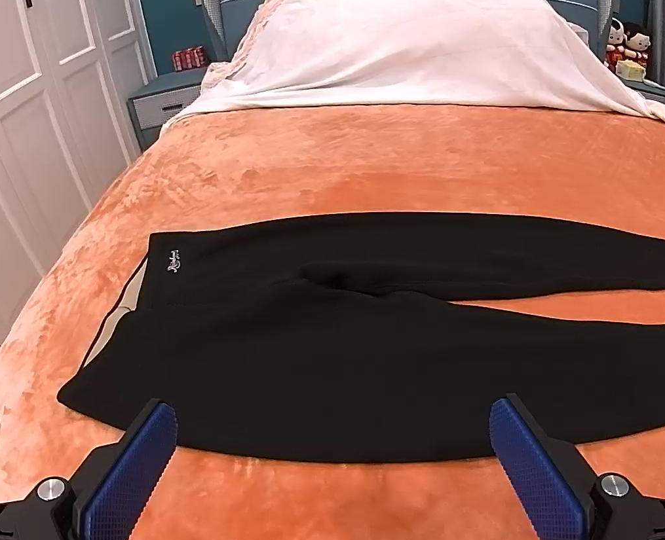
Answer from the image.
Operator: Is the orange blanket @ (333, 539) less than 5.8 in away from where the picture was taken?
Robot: nope
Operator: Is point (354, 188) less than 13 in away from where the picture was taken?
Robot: nope
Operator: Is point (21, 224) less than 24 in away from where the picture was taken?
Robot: nope
